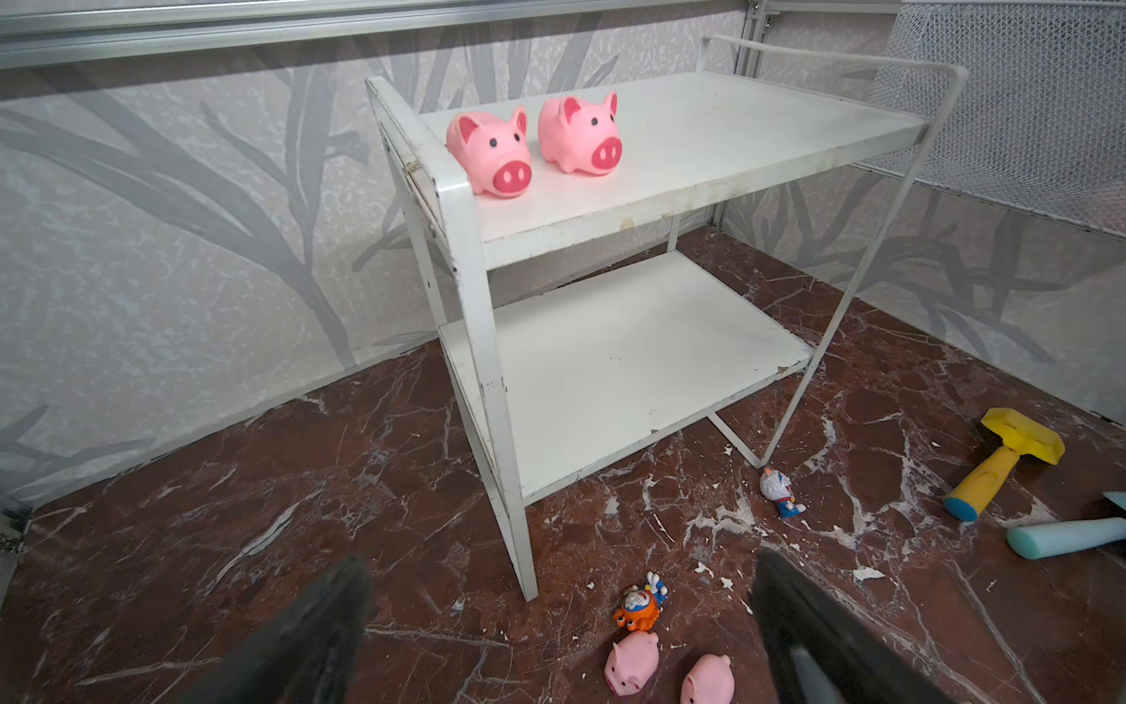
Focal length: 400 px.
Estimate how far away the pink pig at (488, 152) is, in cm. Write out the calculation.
True span ≈ 3.2 cm
Endpoints: (485, 112), (492, 193)
Apparent span = sqrt((492 - 485)^2 + (193 - 112)^2) = 81 px
Distance = focal length * true span / apparent span = 400 * 3.2 / 81 = 15.8 cm
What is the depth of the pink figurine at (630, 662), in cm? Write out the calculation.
True span ≈ 3.7 cm
Endpoints: (610, 655), (654, 671)
Apparent span = sqrt((654 - 610)^2 + (671 - 655)^2) = 47 px
Distance = focal length * true span / apparent span = 400 * 3.7 / 47 = 31.5 cm
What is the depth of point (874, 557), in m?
0.381
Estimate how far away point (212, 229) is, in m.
0.446
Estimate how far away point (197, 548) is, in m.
0.412
